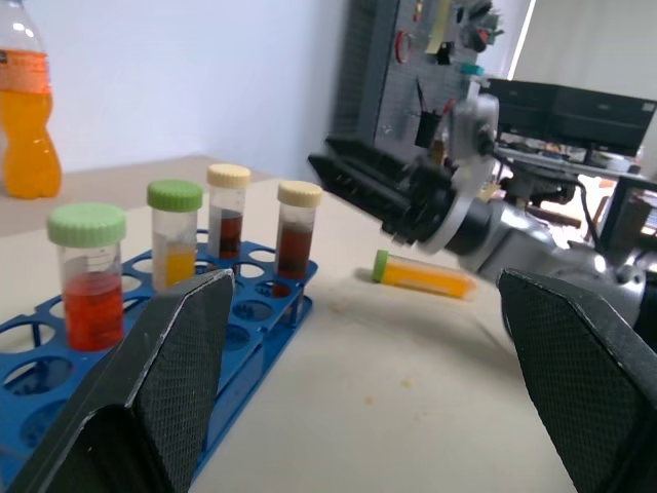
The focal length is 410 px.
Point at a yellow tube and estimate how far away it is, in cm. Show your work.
Location: (423, 276)
Edge pixels: (374, 264), (470, 292)
Size in pixels = sqrt((470 - 374)**2 + (292 - 264)**2) = 100 px
Real size ~ 10.9 cm
Depth = focal length * real size / size in pixels = 410 * 10.9 / 100 = 44.7 cm
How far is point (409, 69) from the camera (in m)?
1.232
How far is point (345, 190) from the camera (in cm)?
30.1
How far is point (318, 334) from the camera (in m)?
0.339
